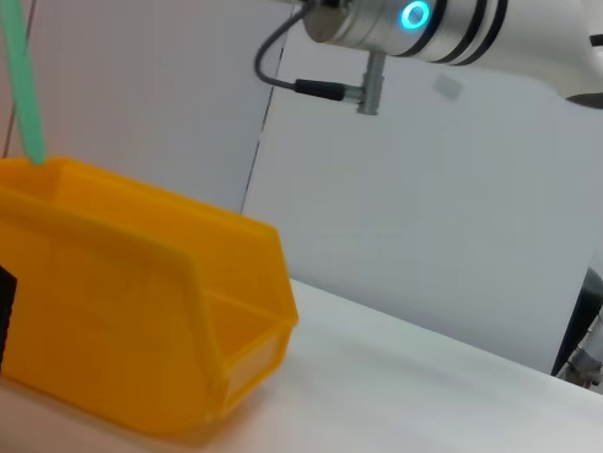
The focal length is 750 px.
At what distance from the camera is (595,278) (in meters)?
2.03

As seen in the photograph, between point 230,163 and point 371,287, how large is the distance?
219 mm

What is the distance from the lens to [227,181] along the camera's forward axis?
0.86 meters

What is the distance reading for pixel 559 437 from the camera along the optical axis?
61.9cm

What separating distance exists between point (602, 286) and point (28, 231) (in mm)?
1862

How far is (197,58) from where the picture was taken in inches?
28.19

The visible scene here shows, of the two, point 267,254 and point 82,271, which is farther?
point 267,254

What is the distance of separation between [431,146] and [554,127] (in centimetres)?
13.1

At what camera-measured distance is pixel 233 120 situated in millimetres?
825

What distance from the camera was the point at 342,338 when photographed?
0.72 metres

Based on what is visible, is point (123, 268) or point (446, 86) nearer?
point (123, 268)

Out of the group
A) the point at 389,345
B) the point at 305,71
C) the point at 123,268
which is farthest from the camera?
the point at 305,71

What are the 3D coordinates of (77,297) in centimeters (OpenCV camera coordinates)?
(-12.9, 4.1, 43.7)

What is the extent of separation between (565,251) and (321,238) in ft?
0.90

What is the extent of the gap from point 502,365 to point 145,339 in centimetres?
46.3

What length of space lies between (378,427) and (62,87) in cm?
34.2

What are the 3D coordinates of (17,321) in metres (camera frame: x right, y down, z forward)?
(-0.170, 0.057, 0.455)

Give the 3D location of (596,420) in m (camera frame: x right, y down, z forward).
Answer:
(0.269, 0.177, 0.683)

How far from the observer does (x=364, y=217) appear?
87.1 cm

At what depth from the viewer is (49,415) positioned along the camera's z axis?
441 mm

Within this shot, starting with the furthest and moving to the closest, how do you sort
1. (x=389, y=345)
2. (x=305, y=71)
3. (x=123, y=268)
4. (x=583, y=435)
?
1. (x=305, y=71)
2. (x=389, y=345)
3. (x=583, y=435)
4. (x=123, y=268)

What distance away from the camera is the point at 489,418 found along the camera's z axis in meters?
0.62

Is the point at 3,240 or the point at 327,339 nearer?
the point at 3,240
